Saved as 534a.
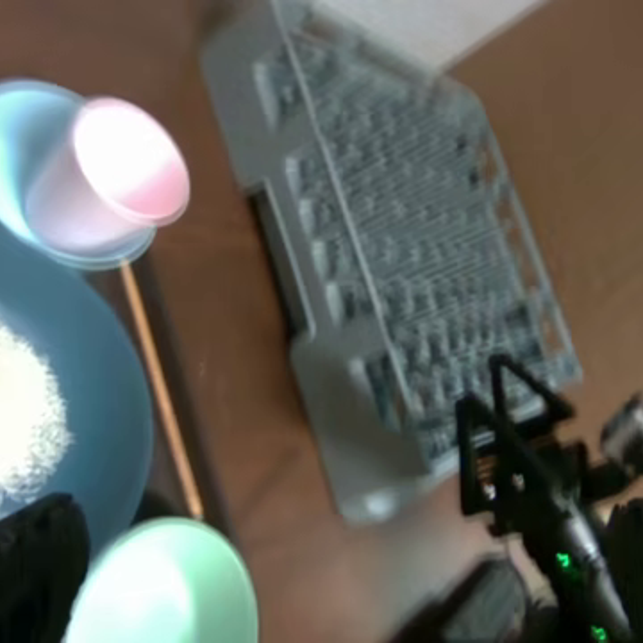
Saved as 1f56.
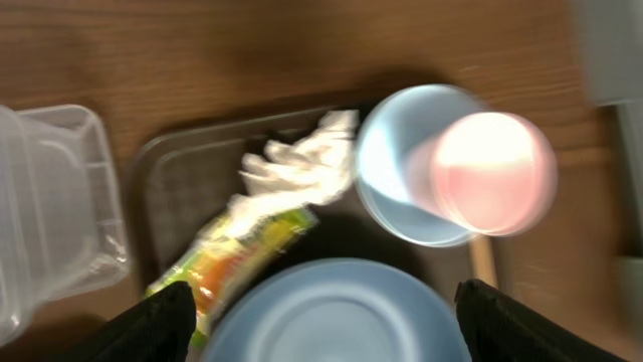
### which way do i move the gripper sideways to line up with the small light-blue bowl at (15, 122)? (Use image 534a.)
left

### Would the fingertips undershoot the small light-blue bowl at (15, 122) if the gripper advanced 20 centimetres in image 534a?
yes

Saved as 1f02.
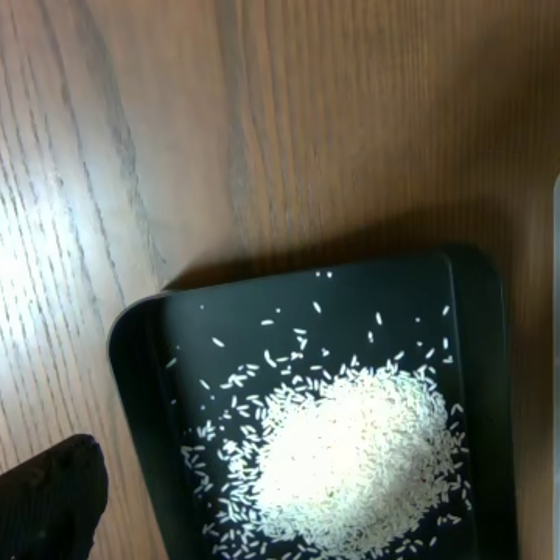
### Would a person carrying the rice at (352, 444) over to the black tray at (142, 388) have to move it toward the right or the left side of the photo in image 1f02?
left

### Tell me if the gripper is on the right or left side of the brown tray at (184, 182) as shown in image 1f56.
right

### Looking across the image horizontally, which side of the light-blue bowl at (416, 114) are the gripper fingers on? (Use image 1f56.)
left

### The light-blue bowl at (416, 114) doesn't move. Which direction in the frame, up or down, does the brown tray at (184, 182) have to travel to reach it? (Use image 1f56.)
up

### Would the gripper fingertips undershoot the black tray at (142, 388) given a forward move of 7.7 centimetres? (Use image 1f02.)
yes

